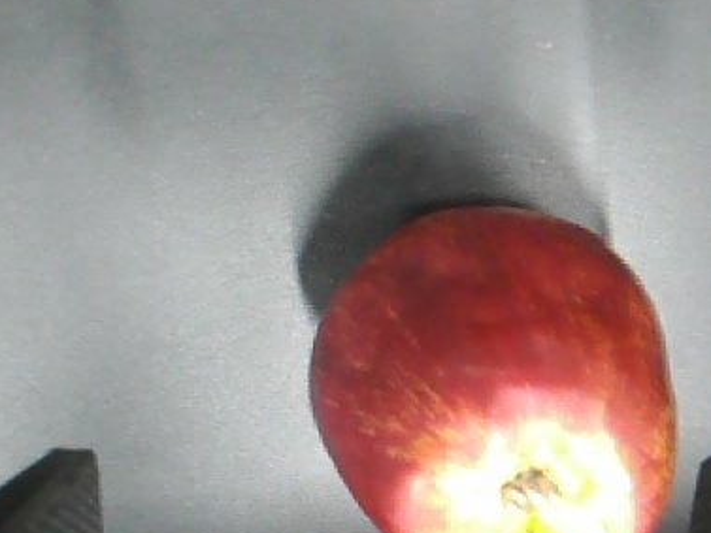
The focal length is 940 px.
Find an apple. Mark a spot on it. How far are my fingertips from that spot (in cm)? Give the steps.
Where the fingertips would meet: pixel (411, 522), depth: about 12.0 cm
Apple: pixel (491, 373), depth: about 16.0 cm
Ahead = object depth - fingertip depth = 16.0 - 12.0 = 4.0 cm
Right of the fingertips: about 1.4 cm
Down from the fingertips: about -1.5 cm
Straight-line distance = sqrt(ahead^2 + right^2 + down^2) = sqrt(4.0^2 + 1.4^2 + (-1.5)^2) = 4.5 cm
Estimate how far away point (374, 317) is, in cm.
17.7
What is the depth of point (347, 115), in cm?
21.6
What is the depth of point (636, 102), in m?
0.217
